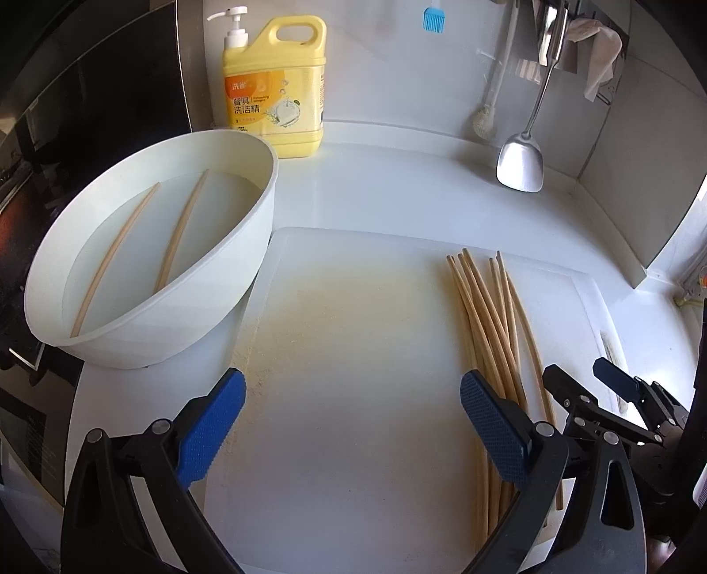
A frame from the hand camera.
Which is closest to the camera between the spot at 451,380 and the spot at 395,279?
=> spot at 451,380
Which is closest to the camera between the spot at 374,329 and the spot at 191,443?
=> spot at 191,443
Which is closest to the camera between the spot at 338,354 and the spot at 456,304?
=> spot at 338,354
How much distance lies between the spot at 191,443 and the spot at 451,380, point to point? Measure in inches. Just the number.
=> 6.2
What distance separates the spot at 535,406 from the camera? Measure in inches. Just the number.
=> 6.2
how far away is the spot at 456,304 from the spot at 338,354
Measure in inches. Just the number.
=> 4.0
